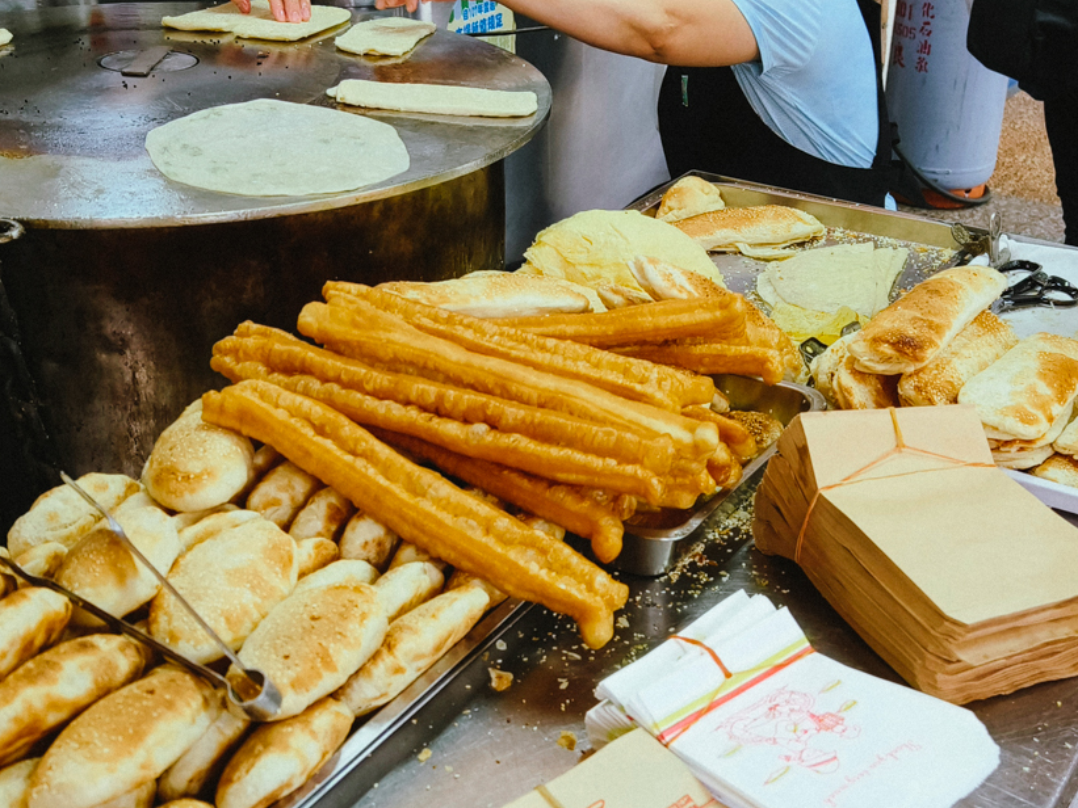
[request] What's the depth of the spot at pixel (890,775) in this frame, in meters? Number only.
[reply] 0.92
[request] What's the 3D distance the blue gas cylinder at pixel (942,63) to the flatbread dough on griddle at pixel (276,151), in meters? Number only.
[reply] 2.33
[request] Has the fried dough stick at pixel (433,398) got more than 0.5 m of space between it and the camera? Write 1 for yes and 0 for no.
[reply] 1
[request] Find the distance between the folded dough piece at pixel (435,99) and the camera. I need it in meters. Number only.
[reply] 1.59
